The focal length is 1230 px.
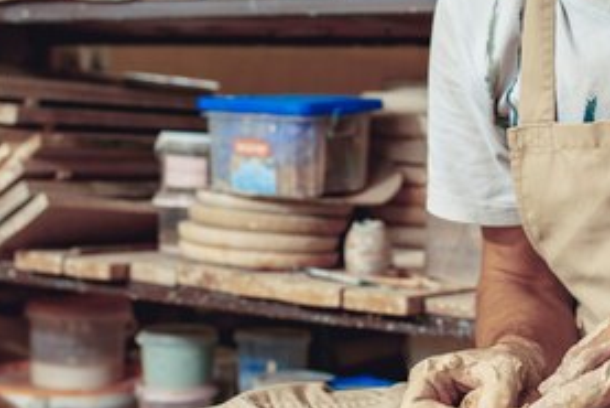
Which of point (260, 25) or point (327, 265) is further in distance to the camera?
point (260, 25)

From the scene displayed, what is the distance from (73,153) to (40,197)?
8.9 inches

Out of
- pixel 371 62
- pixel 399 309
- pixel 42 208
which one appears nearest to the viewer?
pixel 399 309

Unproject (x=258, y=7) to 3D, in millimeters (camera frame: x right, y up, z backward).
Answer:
(-107, 457, -2888)

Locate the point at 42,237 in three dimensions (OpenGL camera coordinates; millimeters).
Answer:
(-699, -86, -3418)

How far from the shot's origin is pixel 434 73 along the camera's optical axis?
195cm

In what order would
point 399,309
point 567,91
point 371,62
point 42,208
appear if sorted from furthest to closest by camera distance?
point 371,62
point 42,208
point 399,309
point 567,91

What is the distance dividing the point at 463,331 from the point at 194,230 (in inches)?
32.5

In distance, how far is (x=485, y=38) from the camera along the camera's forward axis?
182 centimetres

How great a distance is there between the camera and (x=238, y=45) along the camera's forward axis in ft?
14.3

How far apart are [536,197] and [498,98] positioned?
176mm

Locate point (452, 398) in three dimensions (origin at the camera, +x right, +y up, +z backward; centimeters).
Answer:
(18, -24, -154)

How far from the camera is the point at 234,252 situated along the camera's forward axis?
3.00 m

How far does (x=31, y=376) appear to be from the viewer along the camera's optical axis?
360 cm

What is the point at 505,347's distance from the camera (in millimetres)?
1623

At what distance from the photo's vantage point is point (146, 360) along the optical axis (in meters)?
3.30

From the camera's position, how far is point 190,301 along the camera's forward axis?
300 cm

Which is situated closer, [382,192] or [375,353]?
[382,192]

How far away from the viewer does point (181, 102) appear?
385 cm

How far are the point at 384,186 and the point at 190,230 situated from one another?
50cm

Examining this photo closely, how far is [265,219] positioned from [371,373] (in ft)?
2.51

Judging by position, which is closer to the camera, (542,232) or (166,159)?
(542,232)

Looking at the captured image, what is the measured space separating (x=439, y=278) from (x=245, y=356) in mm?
643
